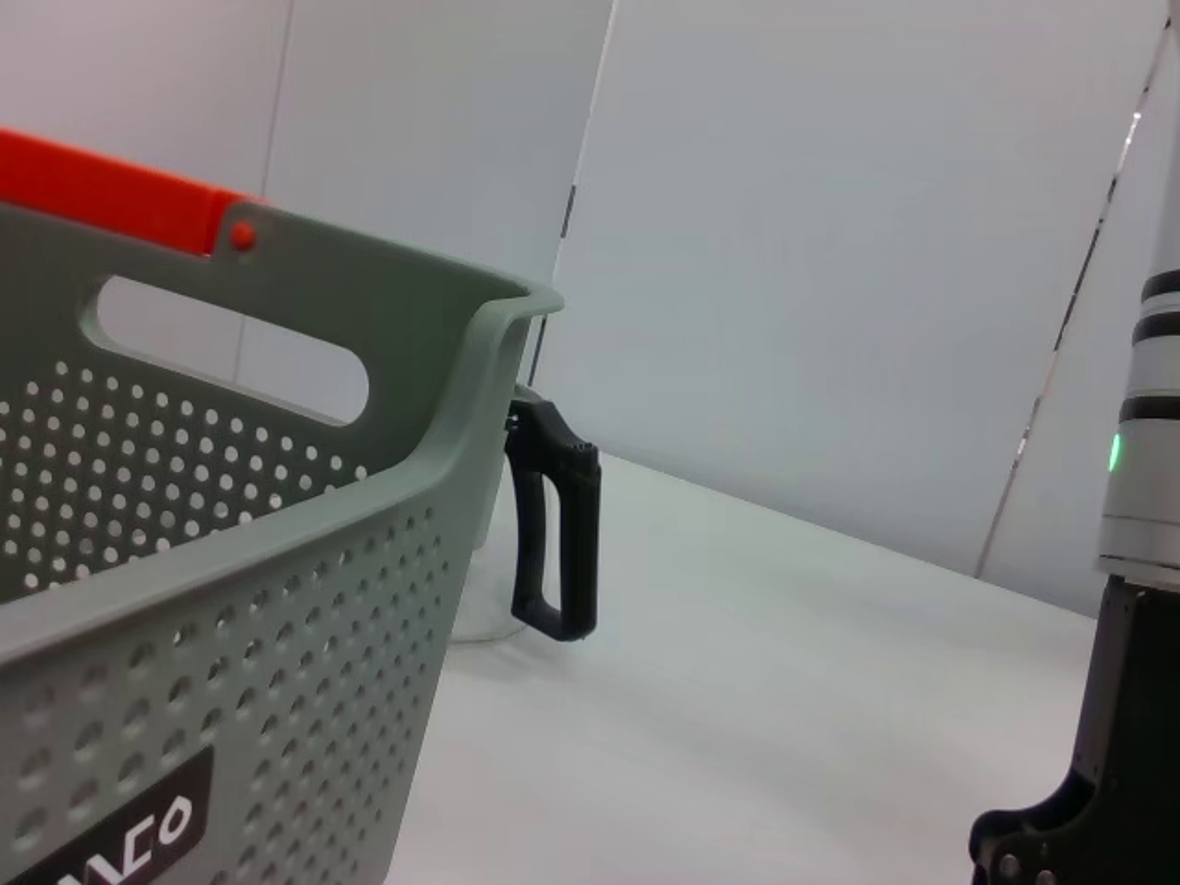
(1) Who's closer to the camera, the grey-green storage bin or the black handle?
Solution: grey-green storage bin
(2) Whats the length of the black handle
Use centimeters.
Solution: 11.1
